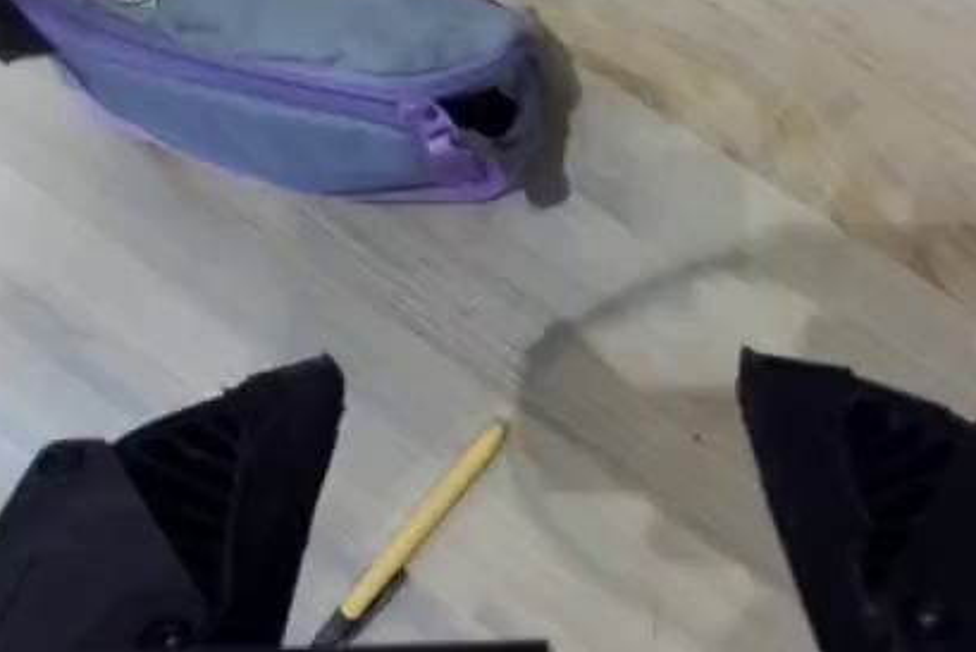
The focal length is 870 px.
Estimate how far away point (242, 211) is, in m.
0.40
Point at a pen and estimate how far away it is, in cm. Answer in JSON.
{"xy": [385, 576], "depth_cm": 38.9}
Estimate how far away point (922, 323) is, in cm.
34.2
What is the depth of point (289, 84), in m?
0.29
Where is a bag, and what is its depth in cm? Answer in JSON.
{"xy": [342, 82], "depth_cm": 28.5}
